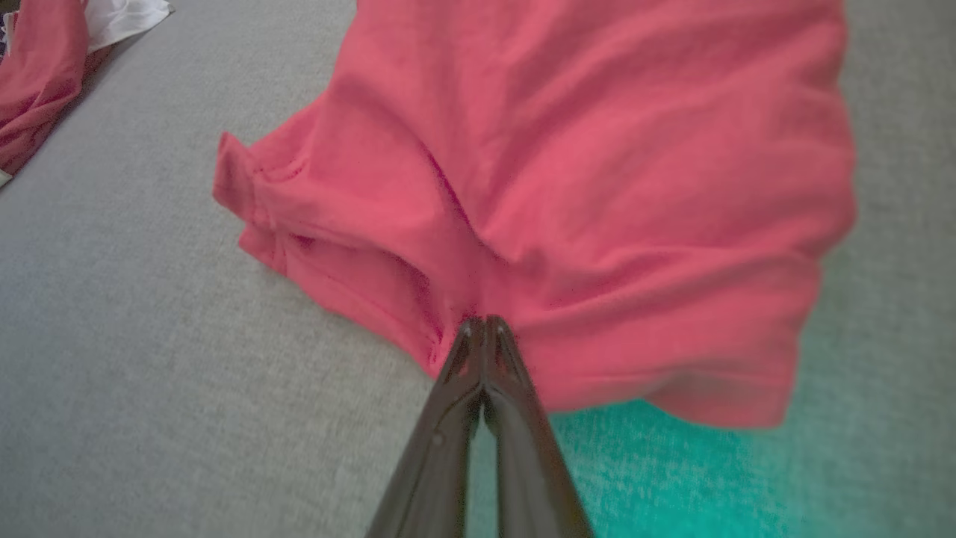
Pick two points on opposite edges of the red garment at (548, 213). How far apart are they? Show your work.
Physical size ≈ 16.7 cm
Opposite edges: (235, 213), (854, 213)
Size in pixels = 854 - 235 = 619 px
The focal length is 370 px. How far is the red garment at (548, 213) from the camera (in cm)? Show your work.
Depth = focal length × physical size / size in pixels = 370 × 16.7 / 619 = 10.0 cm
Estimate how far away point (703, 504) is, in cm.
7.9
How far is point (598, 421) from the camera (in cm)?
9.0
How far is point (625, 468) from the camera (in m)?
0.09
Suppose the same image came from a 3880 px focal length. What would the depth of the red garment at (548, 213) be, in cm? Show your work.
Depth = focal length × physical size / size in pixels = 3880 × 16.7 / 619 = 104.7 cm
